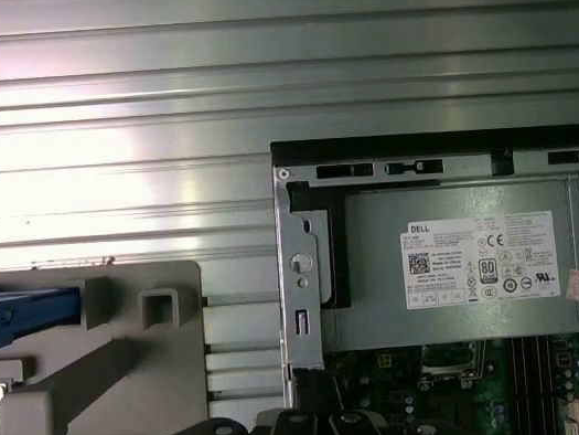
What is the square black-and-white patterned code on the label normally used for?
Storing information for scanning
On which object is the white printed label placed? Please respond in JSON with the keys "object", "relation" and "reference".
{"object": "white printed label", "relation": "on", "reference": "metal power supply casing"}
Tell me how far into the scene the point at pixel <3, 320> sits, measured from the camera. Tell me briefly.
23.5 centimeters.
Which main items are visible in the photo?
The photo shows an open computer chassis with a labelled metal power supply, a green circuit board, a grey fixture plate, a blue object and a ridged metal surface.
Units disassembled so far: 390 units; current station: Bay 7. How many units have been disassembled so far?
390 units
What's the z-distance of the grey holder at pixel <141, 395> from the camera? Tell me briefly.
Looks like 35.8 centimeters.
